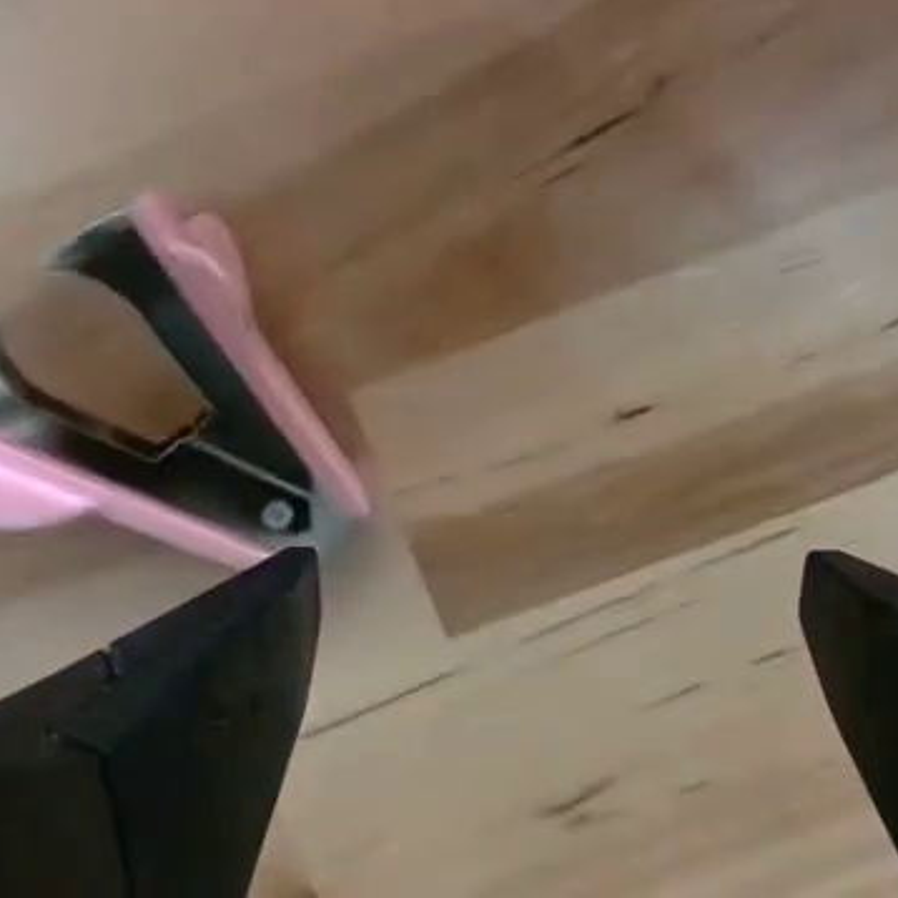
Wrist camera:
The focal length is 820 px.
> how far left-right is the pink stapler remover relative to the hand
Give it in m. No need to be exact.
left 0.05 meters
